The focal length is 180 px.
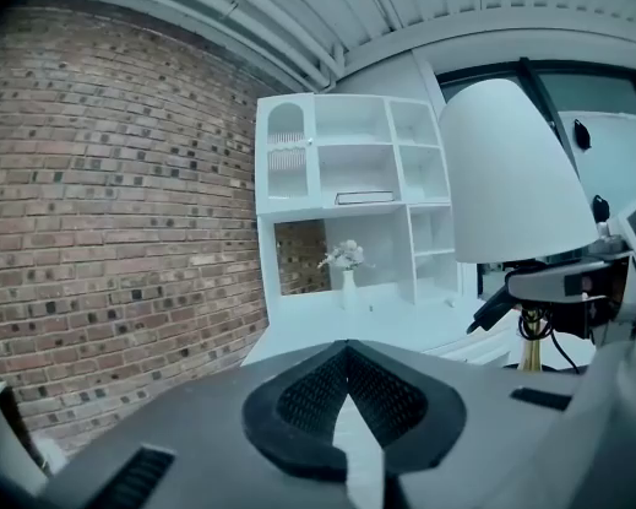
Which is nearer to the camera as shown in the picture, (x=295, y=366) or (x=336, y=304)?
(x=295, y=366)

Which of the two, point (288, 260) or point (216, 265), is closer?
point (216, 265)

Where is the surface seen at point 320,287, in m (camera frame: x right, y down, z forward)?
(0.018, 0.274, 1.517)

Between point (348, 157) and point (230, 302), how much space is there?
100.4cm

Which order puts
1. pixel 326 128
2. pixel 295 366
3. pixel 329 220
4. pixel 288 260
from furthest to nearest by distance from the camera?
pixel 329 220 > pixel 288 260 > pixel 326 128 > pixel 295 366

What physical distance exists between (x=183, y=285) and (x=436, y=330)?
1.044 meters

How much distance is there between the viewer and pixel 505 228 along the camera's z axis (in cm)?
11.0

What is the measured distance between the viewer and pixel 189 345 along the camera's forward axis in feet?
2.404

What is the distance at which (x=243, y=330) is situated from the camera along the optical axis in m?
0.978

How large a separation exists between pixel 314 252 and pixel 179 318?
3.320 ft

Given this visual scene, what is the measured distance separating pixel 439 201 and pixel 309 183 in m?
0.658

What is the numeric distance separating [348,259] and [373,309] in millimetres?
277

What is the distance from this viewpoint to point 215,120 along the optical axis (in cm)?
85.0

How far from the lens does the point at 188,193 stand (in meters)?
0.776

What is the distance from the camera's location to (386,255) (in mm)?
1075

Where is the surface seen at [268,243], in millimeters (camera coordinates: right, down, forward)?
(-248, -54, 929)

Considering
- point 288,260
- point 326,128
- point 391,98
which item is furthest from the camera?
point 288,260

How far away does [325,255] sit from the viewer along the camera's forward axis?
1.594m

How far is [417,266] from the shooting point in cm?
106.7

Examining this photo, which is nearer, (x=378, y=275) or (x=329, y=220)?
(x=378, y=275)

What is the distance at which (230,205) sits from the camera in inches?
38.02

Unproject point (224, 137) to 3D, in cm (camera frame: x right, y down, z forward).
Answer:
(-55.3, -65.6, 91.1)

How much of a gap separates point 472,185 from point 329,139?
1095 millimetres
